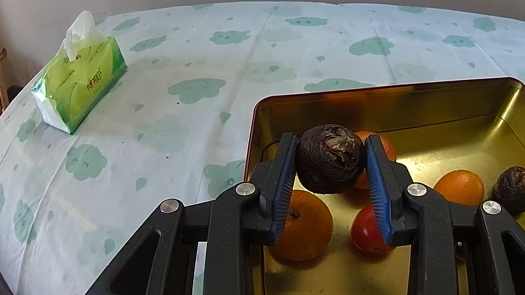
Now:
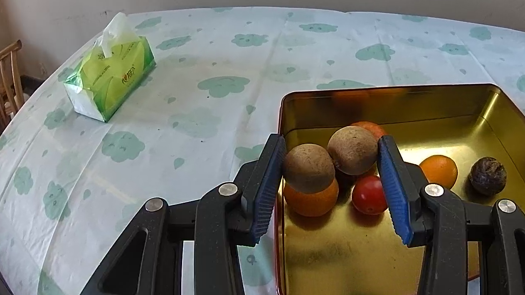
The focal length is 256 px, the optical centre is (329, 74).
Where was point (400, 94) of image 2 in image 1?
[403, 94]
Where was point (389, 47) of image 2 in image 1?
[387, 39]
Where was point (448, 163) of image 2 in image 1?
[472, 179]
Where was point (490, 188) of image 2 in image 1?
[519, 204]
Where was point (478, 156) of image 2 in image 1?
[501, 165]
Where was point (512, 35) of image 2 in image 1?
[517, 26]
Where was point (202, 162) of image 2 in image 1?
[166, 183]
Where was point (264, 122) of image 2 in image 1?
[238, 134]
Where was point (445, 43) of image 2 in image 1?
[448, 35]
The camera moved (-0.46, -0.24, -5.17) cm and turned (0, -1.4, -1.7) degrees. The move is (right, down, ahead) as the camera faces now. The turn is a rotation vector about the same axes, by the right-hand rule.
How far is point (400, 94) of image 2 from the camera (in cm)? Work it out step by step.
In image 1: (403, 94)
Lens distortion: small
Corrected for the turn = (403, 94) rotated by (0, 1.4, 1.7) degrees = (409, 96)
Disparity in x = 409 − 400 = 9 px, too small to triangulate
Estimated depth ≈ 24.1 cm
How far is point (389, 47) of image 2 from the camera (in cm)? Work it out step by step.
In image 1: (387, 39)
Lens distortion: small
Corrected for the turn = (387, 39) rotated by (0, 1.4, 1.7) degrees = (395, 41)
Disparity in x = 395 − 389 = 6 px, too small to triangulate
Estimated depth ≈ 40.8 cm
